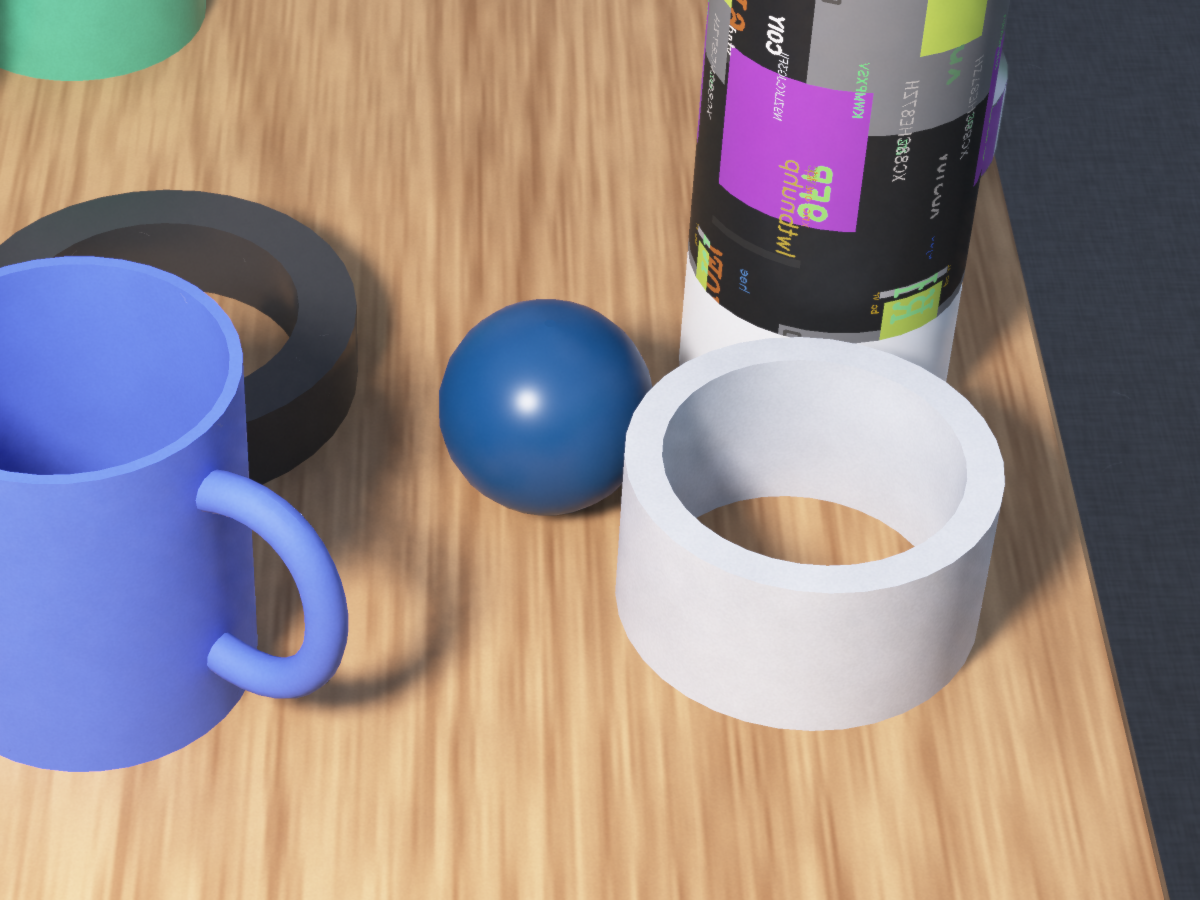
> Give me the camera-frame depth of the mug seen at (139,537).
0.634m
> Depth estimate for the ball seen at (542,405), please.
0.714m
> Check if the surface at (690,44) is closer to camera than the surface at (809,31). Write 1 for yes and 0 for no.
0
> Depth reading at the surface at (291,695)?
0.665m
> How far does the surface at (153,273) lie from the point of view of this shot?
0.672m
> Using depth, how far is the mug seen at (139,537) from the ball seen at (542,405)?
0.123m
